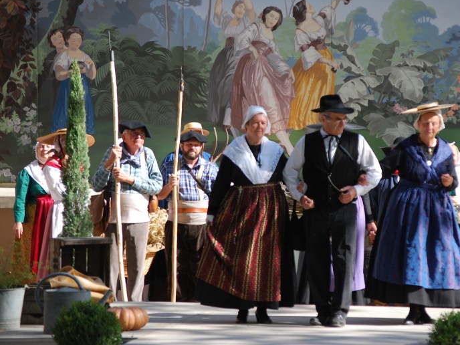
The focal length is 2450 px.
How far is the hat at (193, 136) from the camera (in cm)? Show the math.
Opposite edges: (180, 137), (207, 138)
Physical span ≈ 23.4 cm
Span in pixels = √((207 − 180)² + (138 − 137)²) = 27 px
Depth = focal length × physical span / span in pixels = 2450 × 23.4 / 27 = 2123.3 cm
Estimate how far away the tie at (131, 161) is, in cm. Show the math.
Opposite edges: (120, 162), (140, 161)
Physical span ≈ 17.7 cm
Span in pixels = √((140 − 120)² + (162 − 161)²) = 20 px
Depth = focal length × physical span / span in pixels = 2450 × 17.7 / 20 = 2168.2 cm
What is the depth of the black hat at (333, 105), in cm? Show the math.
Opposite edges: (311, 110), (354, 111)
Physical span ≈ 32.5 cm
Span in pixels = √((354 − 311)² + (111 − 110)²) = 43 px
Depth = focal length × physical span / span in pixels = 2450 × 32.5 / 43 = 1851.7 cm
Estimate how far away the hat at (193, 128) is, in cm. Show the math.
Opposite edges: (181, 130), (209, 133)
Physical span ≈ 25.4 cm
Span in pixels = √((209 − 181)² + (133 − 130)²) = 28 px
Depth = focal length × physical span / span in pixels = 2450 × 25.4 / 28 = 2222.5 cm
